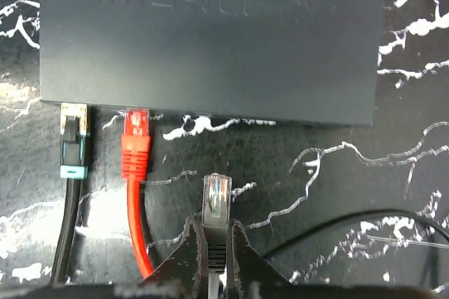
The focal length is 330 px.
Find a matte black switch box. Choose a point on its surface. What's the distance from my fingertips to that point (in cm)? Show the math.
Where the fingertips would meet: at (218, 227), depth ≈ 14.9 cm
Matte black switch box: at (212, 57), depth ≈ 14.8 cm
Forward = object depth - fingertip depth = 14.8 - 14.9 = -0.1 cm
Right of the fingertips ≈ -0.3 cm
Down from the fingertips ≈ -7.8 cm
Distance = √(forward² + right² + down²) = √((-0.1)² + (-0.3)² + (-7.8)²) = 7.8 cm
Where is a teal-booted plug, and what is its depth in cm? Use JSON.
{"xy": [72, 148], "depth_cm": 15.3}
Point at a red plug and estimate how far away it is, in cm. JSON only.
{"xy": [135, 140], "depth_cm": 15.5}
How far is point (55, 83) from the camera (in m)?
0.14
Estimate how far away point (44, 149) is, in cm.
16.6
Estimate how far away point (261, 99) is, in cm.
15.4
